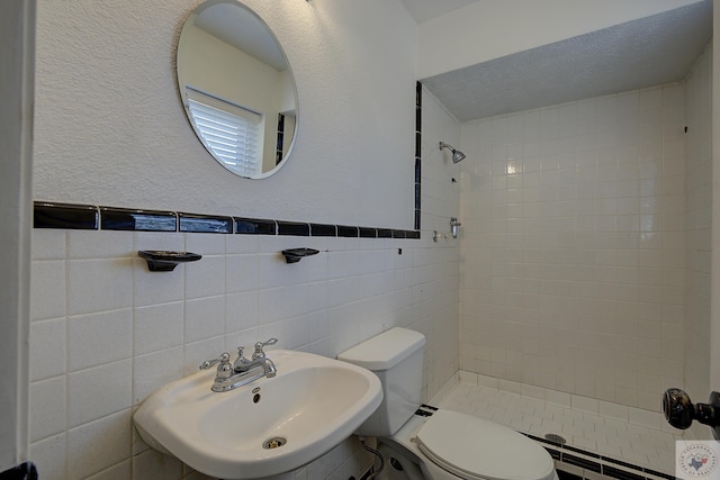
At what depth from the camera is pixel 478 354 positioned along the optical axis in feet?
8.70

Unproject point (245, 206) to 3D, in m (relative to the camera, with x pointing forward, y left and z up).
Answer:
(1.03, 0.36, 0.11)

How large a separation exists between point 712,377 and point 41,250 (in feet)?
4.61

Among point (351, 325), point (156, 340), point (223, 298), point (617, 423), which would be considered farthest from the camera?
point (617, 423)

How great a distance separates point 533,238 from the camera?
246 centimetres

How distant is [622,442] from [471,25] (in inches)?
100.0

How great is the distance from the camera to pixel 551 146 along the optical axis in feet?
7.92

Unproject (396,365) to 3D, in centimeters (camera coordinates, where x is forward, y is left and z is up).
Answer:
(139, -15, -53)

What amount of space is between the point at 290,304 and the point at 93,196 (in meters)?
0.65

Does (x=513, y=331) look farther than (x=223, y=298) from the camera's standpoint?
Yes

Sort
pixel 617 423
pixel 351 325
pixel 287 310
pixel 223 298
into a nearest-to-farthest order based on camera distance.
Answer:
pixel 223 298
pixel 287 310
pixel 351 325
pixel 617 423

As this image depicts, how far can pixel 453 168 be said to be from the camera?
8.61 ft

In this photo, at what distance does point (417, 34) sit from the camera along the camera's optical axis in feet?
6.72

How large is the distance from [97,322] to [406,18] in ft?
6.89

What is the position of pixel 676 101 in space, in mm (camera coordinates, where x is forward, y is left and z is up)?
(2047, -1973, 862)

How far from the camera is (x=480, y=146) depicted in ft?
8.79

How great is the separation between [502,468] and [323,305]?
2.86ft

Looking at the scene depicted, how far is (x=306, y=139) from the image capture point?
1241mm

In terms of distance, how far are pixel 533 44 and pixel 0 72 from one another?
205 centimetres

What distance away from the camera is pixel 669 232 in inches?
80.4

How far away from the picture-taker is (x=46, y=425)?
0.64 m

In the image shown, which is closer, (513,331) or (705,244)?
(705,244)

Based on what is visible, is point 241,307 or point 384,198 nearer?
point 241,307
